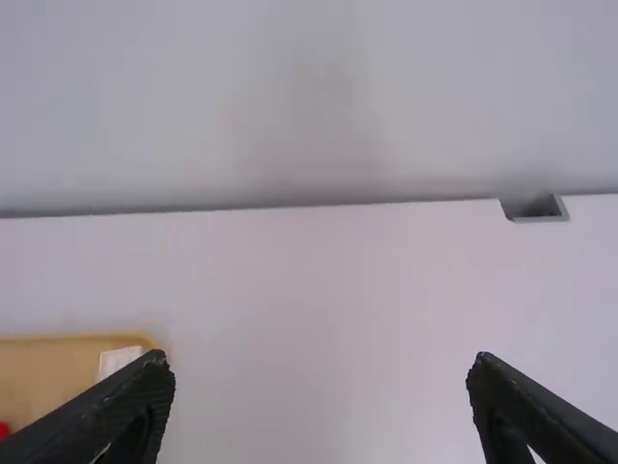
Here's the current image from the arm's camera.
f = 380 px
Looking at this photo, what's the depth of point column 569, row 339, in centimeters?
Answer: Maybe 32.2 cm.
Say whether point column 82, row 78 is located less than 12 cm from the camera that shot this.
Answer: no
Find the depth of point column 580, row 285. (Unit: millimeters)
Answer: It's roughly 348 mm from the lens.
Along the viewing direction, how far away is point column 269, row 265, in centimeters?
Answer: Approximately 36.0 cm.
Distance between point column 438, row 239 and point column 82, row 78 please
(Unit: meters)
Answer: They're about 0.339 m apart.
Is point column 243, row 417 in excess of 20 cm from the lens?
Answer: yes
